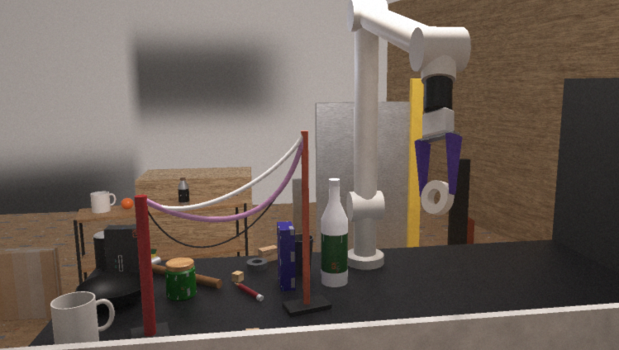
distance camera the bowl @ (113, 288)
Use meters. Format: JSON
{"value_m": 1.35}
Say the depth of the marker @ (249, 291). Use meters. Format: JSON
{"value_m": 1.32}
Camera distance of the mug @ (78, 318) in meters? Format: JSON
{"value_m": 1.03}
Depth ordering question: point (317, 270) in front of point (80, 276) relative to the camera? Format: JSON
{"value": true}
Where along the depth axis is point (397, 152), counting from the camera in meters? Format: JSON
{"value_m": 2.94}
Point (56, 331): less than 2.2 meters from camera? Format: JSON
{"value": true}
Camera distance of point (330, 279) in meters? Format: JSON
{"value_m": 1.36}
